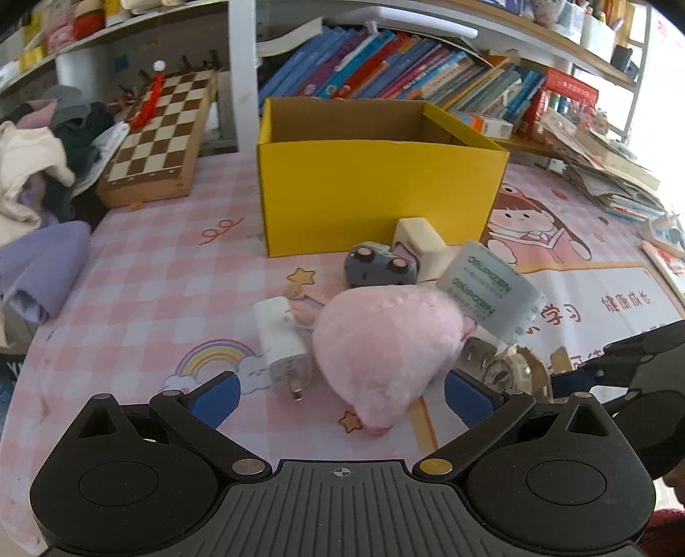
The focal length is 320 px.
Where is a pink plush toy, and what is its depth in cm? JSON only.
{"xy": [379, 347], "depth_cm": 16.5}
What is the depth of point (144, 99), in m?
0.402
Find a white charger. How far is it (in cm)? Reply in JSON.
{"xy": [282, 342], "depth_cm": 19.1}
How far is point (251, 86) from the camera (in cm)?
43.0
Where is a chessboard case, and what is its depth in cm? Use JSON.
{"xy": [158, 133], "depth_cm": 37.7}
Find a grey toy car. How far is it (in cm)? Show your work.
Location: (379, 264)
Endpoints: (344, 266), (412, 261)
Apparent size = √((412 − 344)² + (266 − 261)²) = 68 px
Physical size ≈ 5.8 cm
Distance from the camera = focal length × physical size ÷ apparent size = 320 × 5.8 ÷ 68 = 27.3 cm
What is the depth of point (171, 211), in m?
0.370
